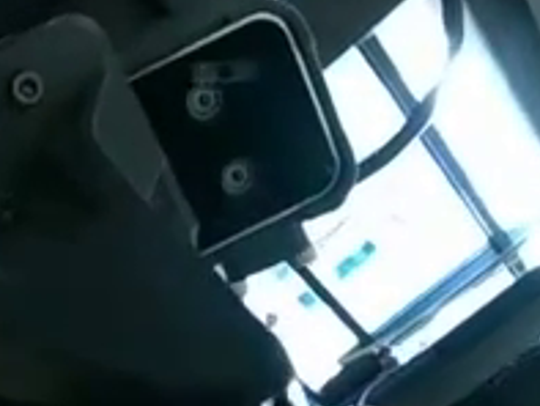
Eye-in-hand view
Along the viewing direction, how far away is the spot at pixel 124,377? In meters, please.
~0.095 meters.
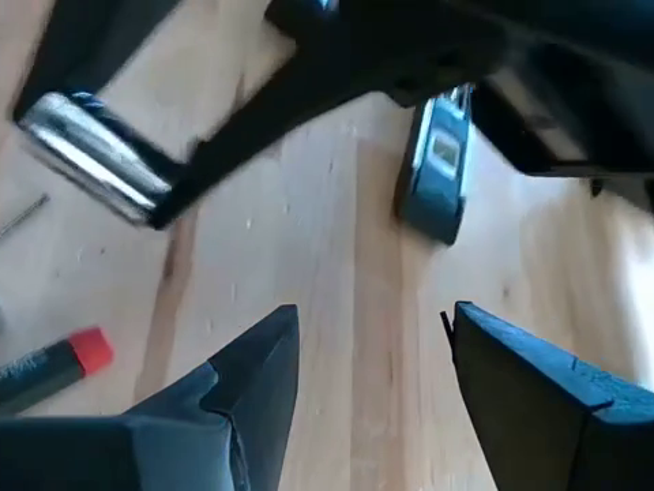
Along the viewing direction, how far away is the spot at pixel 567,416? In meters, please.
~0.060 meters.
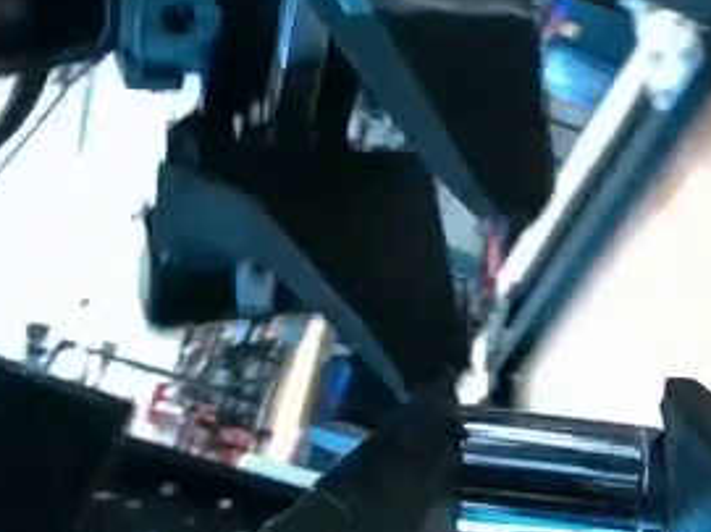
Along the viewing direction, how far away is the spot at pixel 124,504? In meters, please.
~0.402 meters.
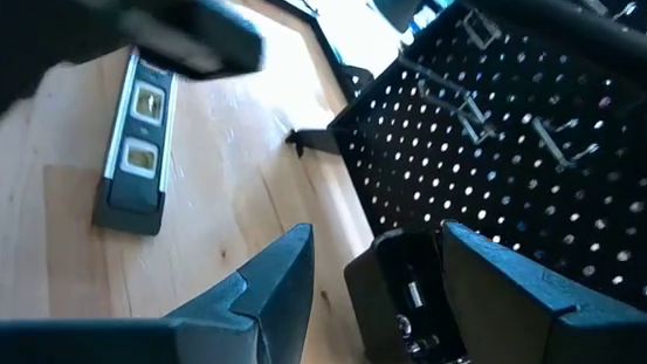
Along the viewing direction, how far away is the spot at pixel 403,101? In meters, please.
~0.411 meters.
